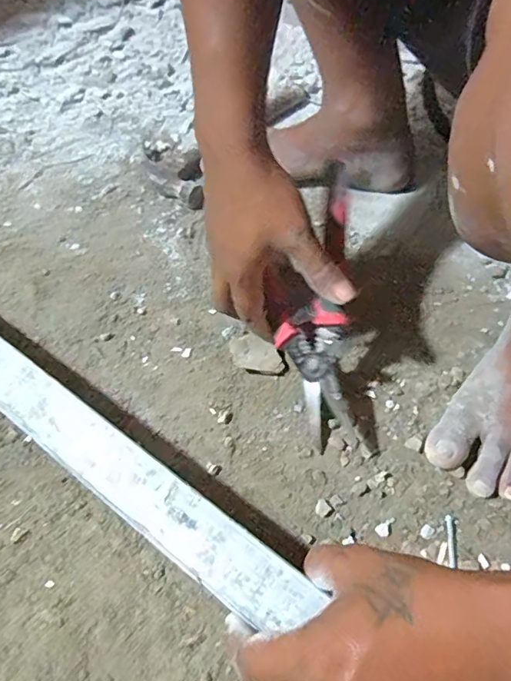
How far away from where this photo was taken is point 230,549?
279 mm

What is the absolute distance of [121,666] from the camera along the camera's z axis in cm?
29.3

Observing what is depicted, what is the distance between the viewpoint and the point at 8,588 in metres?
0.316

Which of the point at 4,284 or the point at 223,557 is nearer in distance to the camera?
the point at 223,557

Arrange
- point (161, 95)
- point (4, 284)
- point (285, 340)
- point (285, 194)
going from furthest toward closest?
point (161, 95), point (4, 284), point (285, 340), point (285, 194)

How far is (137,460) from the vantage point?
312 mm

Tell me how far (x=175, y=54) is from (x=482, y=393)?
668 millimetres

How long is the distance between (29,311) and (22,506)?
182mm

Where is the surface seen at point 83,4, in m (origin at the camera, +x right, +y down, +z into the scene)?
(-0.283, -0.553, 0.839)

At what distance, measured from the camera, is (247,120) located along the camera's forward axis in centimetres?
31.7

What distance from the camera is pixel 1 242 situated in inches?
20.08

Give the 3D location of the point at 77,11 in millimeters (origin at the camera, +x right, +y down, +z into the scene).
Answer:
(-284, -526, 817)

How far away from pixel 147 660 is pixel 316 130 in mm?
473

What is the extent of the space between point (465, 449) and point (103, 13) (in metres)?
0.863

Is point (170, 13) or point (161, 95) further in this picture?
point (170, 13)

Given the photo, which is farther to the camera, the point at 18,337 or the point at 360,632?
the point at 18,337

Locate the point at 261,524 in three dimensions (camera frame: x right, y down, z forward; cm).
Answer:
(0.4, 12.8, 34.4)

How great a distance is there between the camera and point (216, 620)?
308 mm

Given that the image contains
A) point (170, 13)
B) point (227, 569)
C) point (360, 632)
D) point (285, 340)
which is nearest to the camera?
point (360, 632)

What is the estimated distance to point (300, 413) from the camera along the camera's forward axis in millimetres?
397

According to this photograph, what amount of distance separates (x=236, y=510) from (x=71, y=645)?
0.421 feet

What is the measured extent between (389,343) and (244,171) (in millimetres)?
208

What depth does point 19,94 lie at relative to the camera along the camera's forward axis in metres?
0.677
